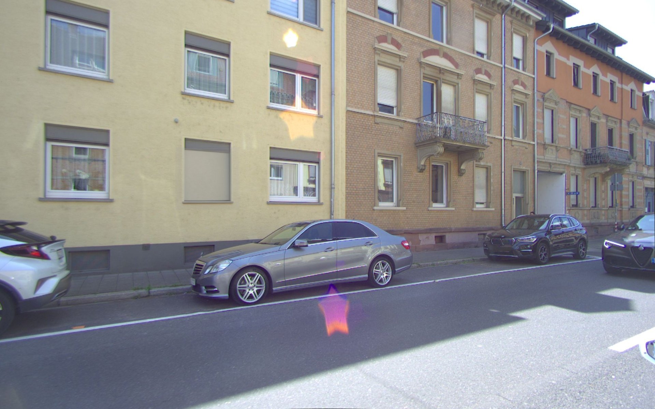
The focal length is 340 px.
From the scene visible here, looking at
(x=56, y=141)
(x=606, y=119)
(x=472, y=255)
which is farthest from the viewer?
(x=606, y=119)

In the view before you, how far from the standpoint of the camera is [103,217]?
8010 millimetres

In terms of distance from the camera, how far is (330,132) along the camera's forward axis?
36.0 feet

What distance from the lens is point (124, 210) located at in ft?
26.9

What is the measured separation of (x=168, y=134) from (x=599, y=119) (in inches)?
1001

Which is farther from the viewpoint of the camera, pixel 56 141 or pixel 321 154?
pixel 321 154

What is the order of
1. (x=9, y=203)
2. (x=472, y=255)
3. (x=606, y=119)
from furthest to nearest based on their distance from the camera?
(x=606, y=119), (x=472, y=255), (x=9, y=203)

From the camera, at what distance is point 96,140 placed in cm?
801

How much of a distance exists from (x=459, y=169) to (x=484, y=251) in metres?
4.17

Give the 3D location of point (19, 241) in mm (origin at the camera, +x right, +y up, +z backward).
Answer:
(-4082, -439, -4419)

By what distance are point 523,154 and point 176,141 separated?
52.3 ft

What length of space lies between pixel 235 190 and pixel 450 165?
911cm

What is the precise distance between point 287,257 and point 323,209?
16.6ft

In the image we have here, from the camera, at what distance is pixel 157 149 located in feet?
28.2

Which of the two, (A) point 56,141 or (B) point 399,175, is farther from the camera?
(B) point 399,175

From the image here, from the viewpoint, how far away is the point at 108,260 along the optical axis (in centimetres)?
808

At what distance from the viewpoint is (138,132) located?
837 cm

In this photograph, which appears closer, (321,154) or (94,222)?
(94,222)

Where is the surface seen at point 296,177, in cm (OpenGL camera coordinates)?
(-108, 93, -1081)

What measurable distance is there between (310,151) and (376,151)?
269 cm

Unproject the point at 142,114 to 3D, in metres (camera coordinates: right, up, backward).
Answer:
(-4.69, 2.22, -8.38)

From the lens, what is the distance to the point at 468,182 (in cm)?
1485

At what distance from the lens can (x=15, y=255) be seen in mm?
4360
